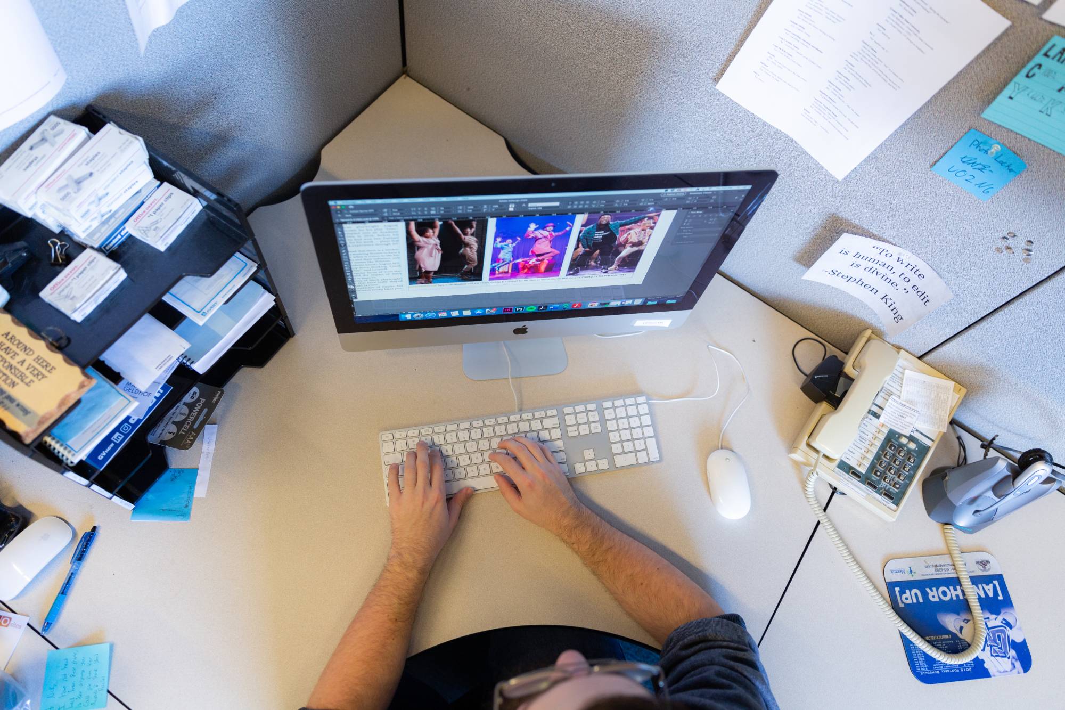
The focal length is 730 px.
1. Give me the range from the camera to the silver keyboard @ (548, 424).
~104.7cm.
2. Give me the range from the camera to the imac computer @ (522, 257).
~87.6cm.
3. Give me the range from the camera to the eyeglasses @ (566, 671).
~66.8cm.
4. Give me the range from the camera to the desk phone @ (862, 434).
~104.1cm.
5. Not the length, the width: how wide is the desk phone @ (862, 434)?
~18.8cm.
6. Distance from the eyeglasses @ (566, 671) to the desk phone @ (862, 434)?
~60.3cm.
